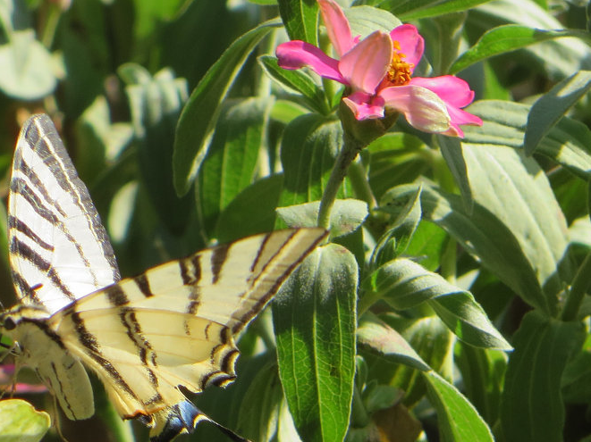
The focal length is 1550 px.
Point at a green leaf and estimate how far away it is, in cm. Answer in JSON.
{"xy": [319, 347], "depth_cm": 23.0}
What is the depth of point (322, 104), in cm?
25.1
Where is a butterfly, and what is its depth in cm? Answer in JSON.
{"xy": [131, 310], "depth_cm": 22.6}
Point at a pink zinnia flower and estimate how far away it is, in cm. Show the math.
Pixel: (384, 75)
Endpoints: (282, 43), (480, 121)
Span in the image = sqrt((480 - 282)**2 + (121 - 43)**2) = 213 px
True span ~ 3.1 cm
Distance from the camera = focal length * true span / span in the image = 1550 * 3.1 / 213 = 22.6 cm
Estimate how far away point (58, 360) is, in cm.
24.4
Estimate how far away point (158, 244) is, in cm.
33.8
